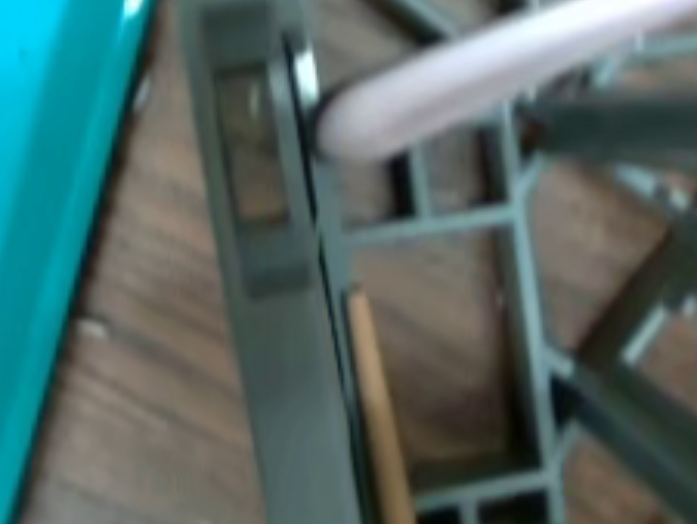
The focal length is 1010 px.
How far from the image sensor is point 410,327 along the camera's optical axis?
20.8cm

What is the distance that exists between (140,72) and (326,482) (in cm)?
11.6

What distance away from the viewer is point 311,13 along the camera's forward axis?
198 mm

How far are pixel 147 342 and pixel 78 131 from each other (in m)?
0.044

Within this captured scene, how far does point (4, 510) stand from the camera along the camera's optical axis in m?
0.195

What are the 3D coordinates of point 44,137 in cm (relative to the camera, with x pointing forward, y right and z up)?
(19.3, -5.8, 2.4)

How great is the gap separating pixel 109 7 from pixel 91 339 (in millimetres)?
65

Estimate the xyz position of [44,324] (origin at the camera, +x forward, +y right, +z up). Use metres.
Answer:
(0.190, -0.057, -0.012)

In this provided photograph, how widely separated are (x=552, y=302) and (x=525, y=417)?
0.025m

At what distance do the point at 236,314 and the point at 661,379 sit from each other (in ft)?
0.452

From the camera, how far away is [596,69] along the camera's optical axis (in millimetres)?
198

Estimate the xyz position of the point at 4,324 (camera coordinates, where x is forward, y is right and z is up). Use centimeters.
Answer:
(19.5, -6.7, -1.2)

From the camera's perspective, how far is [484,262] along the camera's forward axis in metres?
0.207

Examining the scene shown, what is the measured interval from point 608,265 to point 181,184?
89 mm

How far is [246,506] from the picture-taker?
8.28 inches

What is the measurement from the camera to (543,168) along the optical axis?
201 millimetres

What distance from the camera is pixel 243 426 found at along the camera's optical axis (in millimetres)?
208

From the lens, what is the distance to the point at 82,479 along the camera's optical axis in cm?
20.6
